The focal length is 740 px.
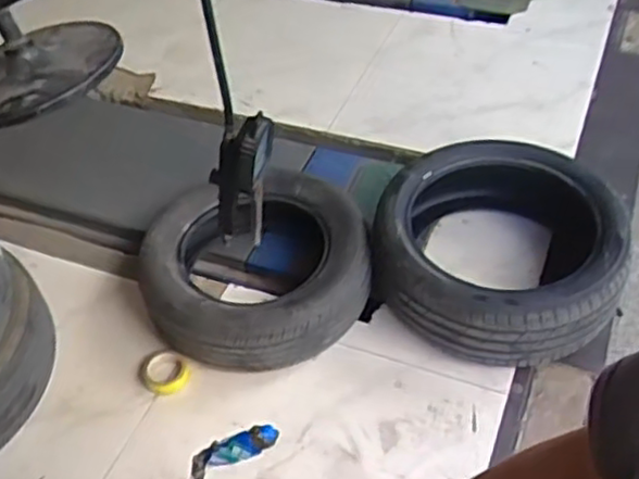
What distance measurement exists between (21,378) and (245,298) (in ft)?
1.826

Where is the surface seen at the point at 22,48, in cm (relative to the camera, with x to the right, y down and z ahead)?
(-37.0, -23.8, 91.1)

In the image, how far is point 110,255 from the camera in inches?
82.18

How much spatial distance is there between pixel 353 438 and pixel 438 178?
74.9 centimetres

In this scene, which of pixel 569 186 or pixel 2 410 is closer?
pixel 2 410

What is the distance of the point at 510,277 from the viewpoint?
6.472 ft

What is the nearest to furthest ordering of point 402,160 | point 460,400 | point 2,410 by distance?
1. point 2,410
2. point 460,400
3. point 402,160

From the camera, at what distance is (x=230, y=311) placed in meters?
1.698

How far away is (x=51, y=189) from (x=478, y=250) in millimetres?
1380

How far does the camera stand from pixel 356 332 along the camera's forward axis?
1.801 metres

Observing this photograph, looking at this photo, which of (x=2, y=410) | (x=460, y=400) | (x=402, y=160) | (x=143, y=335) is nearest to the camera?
(x=2, y=410)

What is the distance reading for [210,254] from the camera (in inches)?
79.29

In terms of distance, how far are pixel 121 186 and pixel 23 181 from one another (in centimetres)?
31.0

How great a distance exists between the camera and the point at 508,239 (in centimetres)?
202.6

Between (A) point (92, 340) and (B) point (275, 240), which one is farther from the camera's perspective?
(B) point (275, 240)

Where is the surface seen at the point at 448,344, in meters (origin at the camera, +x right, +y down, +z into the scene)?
(0.301, 0.247, 1.731)

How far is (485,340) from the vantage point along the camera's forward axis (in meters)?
1.672

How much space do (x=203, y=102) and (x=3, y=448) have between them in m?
1.416

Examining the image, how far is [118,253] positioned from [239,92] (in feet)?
2.654

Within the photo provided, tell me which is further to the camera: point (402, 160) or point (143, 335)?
point (402, 160)

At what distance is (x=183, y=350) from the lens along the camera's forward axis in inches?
68.54

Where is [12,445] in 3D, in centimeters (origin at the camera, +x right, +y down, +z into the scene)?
(-66.3, 44.6, 159.1)

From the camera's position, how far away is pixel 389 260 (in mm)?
1810
